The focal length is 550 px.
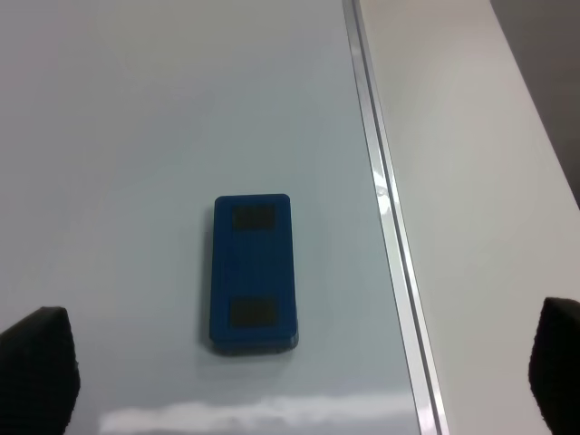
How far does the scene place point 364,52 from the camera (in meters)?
0.523

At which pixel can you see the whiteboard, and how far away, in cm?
(137,109), 47.2 cm

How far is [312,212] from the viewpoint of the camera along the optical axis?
0.417m

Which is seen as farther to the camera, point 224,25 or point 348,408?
point 224,25

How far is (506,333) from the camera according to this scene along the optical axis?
37.2 cm

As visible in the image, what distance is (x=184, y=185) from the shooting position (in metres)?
0.431

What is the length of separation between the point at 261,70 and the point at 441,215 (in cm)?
20.9

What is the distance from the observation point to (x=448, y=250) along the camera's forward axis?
411mm

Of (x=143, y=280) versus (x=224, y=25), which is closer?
(x=143, y=280)

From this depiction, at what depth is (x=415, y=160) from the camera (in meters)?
0.460

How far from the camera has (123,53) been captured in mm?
502

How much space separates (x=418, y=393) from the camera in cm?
34.3

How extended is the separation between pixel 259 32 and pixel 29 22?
8.40 inches

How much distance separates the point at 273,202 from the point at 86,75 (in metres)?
0.226

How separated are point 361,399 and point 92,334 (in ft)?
0.575

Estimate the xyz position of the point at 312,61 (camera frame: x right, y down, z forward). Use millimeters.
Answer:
(19, -146, 513)

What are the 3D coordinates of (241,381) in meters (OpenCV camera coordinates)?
(-0.031, 0.100, 0.342)
